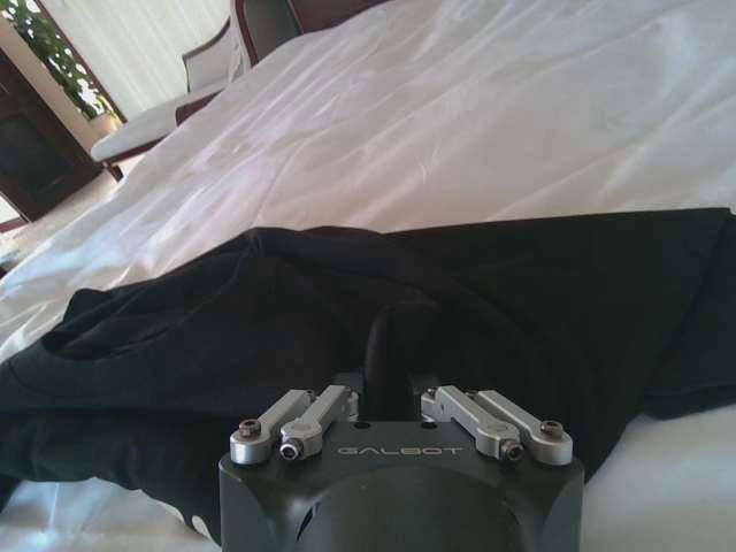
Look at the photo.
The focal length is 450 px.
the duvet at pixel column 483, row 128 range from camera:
40.6 cm
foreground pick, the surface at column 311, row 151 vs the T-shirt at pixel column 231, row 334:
the T-shirt at pixel column 231, row 334
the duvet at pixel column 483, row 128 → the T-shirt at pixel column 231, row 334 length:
28.9 cm
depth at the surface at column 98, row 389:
27.7 cm
